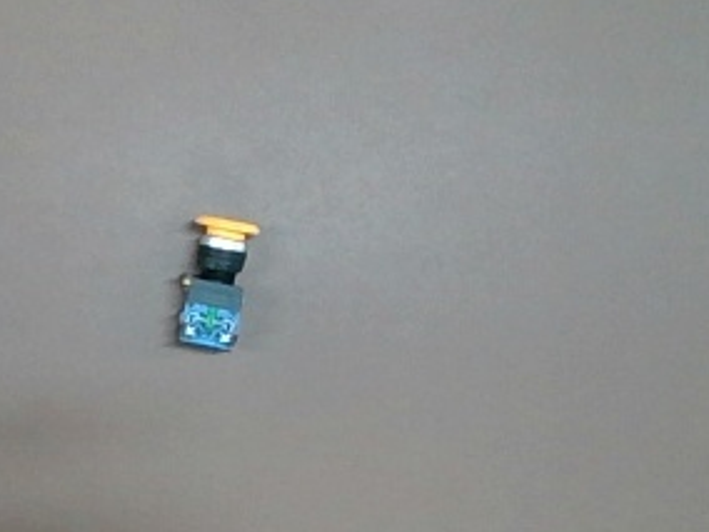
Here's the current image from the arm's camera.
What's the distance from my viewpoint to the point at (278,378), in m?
0.599 meters

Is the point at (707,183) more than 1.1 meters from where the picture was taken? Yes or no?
no

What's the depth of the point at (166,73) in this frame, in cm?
58.6 centimeters

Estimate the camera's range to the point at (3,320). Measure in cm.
56.1 centimeters

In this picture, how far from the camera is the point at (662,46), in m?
0.657 meters

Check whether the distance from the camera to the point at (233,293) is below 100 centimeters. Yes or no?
yes

